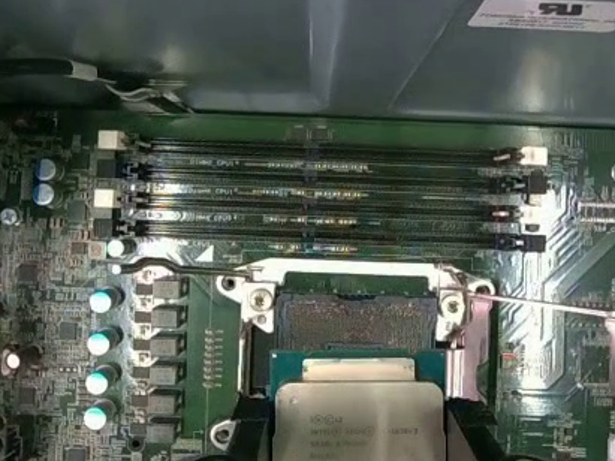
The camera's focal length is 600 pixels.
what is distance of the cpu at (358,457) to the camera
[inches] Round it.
Looks like 6 in.
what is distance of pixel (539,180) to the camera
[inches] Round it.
Looks like 8 in.
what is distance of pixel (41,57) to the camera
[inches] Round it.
Looks like 7 in.
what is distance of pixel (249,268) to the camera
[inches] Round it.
Looks like 9 in.
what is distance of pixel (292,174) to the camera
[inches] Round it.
Looks like 9 in.
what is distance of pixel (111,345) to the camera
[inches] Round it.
Looks like 9 in.
